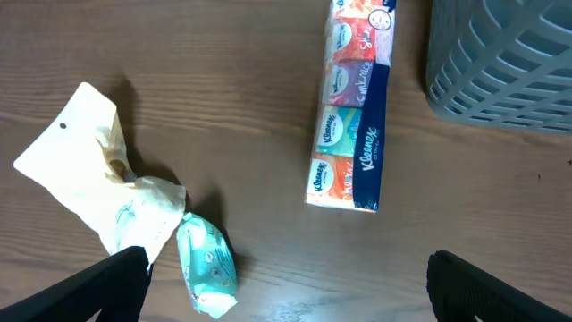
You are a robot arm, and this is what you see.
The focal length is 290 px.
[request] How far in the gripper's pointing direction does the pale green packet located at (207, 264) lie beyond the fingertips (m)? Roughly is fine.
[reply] 0.17 m
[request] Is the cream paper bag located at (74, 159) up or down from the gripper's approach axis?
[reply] down
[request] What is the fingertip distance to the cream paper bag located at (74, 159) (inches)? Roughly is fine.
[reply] 15 in
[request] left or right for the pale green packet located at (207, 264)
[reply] left
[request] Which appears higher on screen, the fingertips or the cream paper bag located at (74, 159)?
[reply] the cream paper bag located at (74, 159)
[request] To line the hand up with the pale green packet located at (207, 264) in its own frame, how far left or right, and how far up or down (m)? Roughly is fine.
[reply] left by 0.09 m and down by 0.17 m
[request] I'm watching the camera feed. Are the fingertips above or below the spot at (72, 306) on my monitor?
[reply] above
